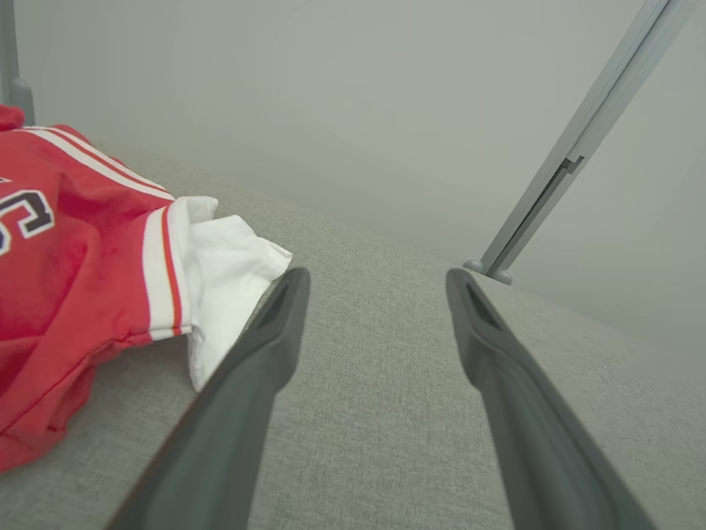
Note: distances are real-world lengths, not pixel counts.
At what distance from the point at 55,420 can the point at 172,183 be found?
0.844ft

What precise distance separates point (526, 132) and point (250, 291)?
531mm

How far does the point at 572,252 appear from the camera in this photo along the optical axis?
0.671 m

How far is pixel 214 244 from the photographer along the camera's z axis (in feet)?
0.874

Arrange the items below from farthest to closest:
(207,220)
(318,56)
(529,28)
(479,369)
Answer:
1. (318,56)
2. (529,28)
3. (207,220)
4. (479,369)

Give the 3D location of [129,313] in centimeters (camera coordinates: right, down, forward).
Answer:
(-10.0, 2.2, 17.1)

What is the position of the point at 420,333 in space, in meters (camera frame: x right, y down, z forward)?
(0.055, 0.056, 0.291)

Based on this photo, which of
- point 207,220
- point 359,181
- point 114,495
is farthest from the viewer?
point 359,181

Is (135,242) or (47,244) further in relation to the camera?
(135,242)

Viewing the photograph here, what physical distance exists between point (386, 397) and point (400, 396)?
0.033 ft

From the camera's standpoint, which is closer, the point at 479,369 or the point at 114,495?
the point at 479,369

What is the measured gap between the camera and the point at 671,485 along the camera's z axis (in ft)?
0.791

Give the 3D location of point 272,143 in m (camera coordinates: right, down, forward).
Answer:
(-0.147, -0.222, 0.675)

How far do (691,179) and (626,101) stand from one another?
0.631ft

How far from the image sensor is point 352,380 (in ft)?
0.777

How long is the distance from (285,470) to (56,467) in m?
0.097

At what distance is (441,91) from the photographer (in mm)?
568

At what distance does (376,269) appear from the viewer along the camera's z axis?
348mm

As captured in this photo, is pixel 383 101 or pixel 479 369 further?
pixel 383 101

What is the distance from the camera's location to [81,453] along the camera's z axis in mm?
167

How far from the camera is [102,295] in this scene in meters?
0.171

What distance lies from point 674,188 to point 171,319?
2.535 feet

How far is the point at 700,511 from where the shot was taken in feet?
0.756
